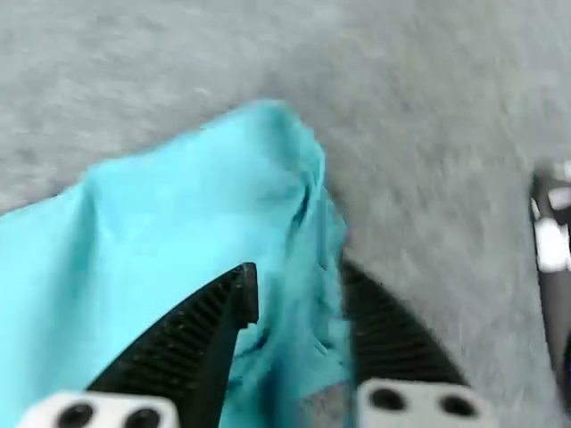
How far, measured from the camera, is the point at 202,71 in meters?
0.18

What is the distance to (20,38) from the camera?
0.554 ft

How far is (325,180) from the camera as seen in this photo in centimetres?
19.1

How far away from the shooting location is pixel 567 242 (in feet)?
0.63

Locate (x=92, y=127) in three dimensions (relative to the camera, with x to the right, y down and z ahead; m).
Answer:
(-0.078, -0.035, 0.176)

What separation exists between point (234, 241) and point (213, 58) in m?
0.08

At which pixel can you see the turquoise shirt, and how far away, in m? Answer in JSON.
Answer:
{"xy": [178, 233], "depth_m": 0.167}

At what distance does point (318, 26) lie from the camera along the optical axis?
18.5 cm

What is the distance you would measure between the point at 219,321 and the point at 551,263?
175mm

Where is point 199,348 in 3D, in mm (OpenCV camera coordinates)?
(-17, 32, 92)

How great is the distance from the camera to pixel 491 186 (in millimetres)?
202

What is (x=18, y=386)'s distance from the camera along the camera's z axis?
0.16 m

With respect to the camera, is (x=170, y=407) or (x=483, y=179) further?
(x=483, y=179)

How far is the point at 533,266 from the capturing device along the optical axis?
208 millimetres

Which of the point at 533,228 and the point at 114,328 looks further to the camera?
the point at 533,228

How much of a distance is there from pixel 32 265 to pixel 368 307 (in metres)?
0.13

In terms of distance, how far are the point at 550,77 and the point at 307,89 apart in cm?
12.4

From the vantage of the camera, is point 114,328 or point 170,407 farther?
point 114,328
